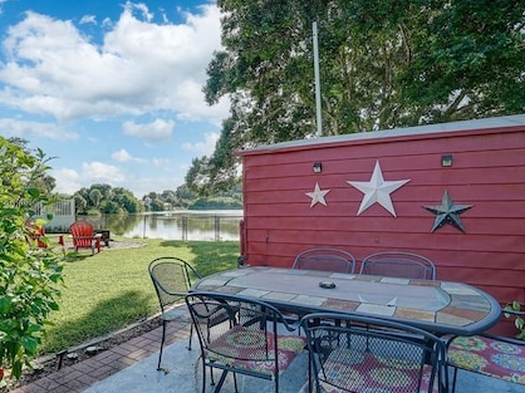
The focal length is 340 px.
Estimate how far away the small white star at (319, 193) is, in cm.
381.6
